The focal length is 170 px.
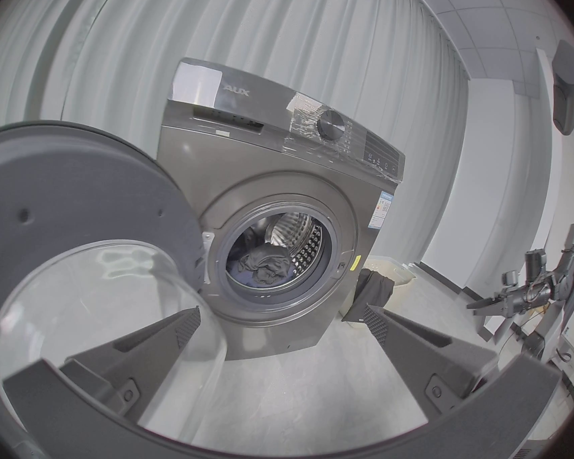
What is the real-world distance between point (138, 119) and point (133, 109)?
0.053 m

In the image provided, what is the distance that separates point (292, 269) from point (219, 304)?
11.69 inches

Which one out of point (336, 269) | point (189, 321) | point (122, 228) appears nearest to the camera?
point (189, 321)

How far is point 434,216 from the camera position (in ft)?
5.742

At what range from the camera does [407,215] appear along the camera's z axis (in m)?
1.539

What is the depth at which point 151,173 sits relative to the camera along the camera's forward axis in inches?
5.05

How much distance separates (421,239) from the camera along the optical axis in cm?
184.7

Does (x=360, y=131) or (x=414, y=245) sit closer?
(x=360, y=131)

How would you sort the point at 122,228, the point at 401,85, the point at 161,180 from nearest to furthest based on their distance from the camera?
the point at 122,228, the point at 161,180, the point at 401,85

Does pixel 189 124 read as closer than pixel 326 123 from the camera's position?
Yes

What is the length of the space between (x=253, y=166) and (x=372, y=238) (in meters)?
0.420

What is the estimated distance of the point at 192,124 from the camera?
0.759 feet

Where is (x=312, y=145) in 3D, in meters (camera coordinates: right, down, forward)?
(0.051, -0.164, 0.318)

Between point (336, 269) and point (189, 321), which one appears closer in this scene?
point (189, 321)

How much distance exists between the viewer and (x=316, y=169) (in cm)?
34.6

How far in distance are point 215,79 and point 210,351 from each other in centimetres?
42.7

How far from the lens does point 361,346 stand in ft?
2.538

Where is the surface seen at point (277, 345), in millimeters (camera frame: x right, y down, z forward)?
(-31, 436, 586)

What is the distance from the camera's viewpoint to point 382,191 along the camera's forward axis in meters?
0.450

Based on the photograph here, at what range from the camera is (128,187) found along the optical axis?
0.107m

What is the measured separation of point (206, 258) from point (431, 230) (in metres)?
2.503

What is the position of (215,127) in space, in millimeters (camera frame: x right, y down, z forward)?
(-117, -170, 247)

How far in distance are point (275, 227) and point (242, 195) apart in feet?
1.269
